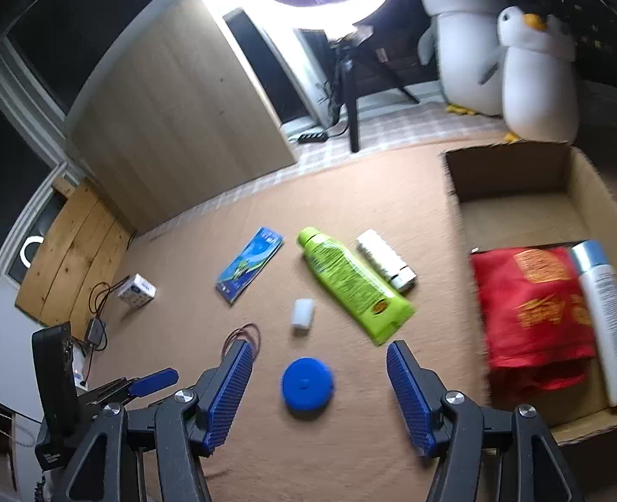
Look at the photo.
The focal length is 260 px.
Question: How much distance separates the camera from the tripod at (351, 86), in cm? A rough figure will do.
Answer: About 36 centimetres.

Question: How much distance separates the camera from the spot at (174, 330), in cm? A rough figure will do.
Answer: About 36 centimetres.

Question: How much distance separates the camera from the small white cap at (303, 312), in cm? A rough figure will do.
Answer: About 26 centimetres.

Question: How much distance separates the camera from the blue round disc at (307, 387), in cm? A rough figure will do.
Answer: About 21 centimetres.

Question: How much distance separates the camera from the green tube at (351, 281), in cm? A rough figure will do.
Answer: About 26 centimetres.

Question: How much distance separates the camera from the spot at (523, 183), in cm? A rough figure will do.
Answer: About 22 centimetres.

